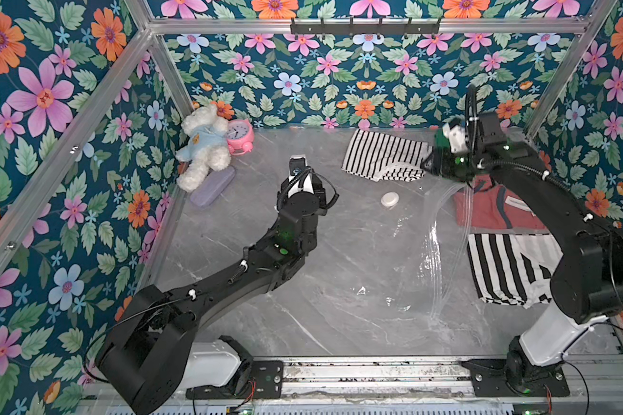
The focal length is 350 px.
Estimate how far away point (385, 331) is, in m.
0.816
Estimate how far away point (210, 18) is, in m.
0.946
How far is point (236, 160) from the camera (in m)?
1.145
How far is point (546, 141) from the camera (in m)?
1.191
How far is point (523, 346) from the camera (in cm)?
65.3
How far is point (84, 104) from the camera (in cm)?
73.8
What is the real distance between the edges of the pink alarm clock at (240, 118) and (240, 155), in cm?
13.7
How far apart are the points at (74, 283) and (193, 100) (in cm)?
63.4
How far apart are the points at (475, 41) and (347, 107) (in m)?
0.446
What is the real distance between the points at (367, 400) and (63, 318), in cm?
64.3
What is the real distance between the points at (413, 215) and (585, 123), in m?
0.562
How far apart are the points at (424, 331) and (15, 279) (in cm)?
80.8
